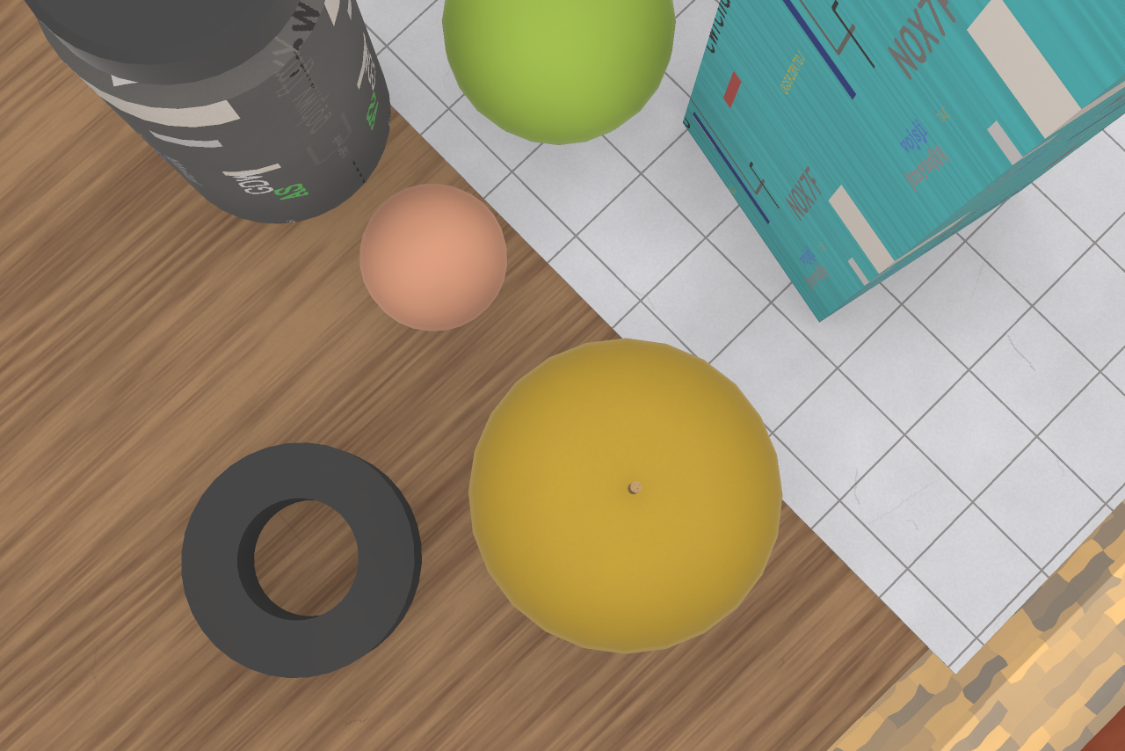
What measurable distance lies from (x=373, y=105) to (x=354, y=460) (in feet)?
0.308

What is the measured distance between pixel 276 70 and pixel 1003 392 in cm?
21.9

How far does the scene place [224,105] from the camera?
0.870 ft

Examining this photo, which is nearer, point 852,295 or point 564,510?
point 564,510

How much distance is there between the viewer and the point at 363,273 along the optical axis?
1.109 ft

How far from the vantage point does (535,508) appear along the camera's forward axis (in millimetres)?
289

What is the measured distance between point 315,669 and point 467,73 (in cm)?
16.0

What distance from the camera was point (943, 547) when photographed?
35.4 cm

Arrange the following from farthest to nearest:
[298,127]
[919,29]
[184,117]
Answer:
[298,127]
[184,117]
[919,29]

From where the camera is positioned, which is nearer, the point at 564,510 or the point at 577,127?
the point at 564,510

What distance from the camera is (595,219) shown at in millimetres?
366

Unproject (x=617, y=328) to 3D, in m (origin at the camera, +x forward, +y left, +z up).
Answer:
(0.362, -0.016, 0.013)

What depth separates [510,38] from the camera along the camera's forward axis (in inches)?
12.47

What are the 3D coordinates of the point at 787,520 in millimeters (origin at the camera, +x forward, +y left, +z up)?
(356, -63, -41)

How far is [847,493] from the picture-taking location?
356 millimetres

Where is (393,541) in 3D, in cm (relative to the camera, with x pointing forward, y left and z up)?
(33.6, 4.5, -4.4)

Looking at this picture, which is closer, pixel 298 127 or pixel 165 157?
pixel 298 127

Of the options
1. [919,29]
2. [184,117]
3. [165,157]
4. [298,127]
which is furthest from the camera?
[165,157]

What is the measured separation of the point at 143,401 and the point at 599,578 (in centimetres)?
15.1

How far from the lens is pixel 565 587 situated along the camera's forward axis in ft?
0.953

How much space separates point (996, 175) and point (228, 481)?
0.697ft

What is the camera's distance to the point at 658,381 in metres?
0.296

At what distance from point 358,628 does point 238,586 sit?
3.3 centimetres
